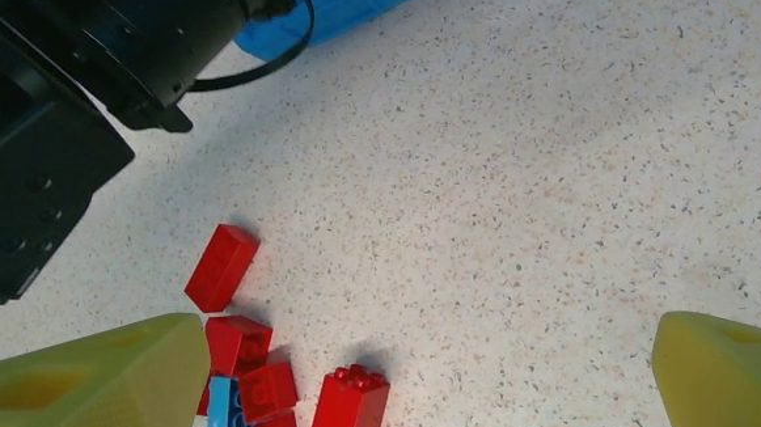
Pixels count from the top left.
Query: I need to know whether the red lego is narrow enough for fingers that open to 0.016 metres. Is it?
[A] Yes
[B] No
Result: [B] No
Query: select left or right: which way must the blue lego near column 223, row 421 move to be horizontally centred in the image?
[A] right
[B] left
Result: [A] right
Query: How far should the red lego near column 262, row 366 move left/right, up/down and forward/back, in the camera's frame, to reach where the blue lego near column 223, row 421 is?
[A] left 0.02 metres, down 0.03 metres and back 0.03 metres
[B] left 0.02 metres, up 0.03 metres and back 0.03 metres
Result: [A] left 0.02 metres, down 0.03 metres and back 0.03 metres
